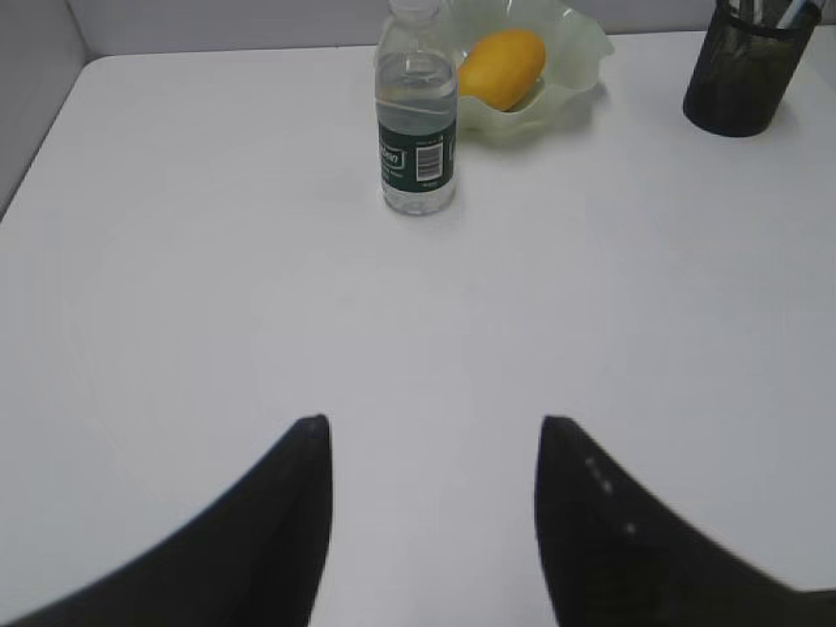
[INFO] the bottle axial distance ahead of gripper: 0.35 m.
